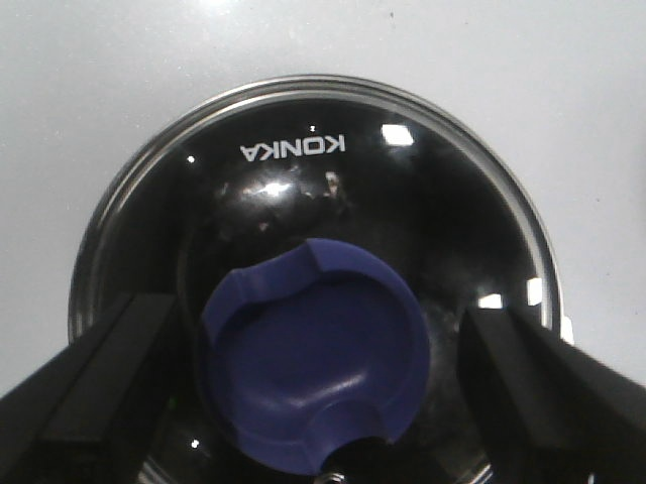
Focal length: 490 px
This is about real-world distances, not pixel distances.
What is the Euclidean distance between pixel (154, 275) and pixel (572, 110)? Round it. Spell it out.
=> Twenty-two centimetres.
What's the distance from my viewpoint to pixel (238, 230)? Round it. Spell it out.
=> Seventeen centimetres.
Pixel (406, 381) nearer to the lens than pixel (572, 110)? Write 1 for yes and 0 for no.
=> 1
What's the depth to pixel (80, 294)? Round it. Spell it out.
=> Seventeen centimetres.
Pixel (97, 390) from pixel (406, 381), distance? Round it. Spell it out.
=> Eight centimetres.
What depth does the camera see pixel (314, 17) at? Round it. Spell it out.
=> Twenty-six centimetres.
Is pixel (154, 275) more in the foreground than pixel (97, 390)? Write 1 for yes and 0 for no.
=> 0
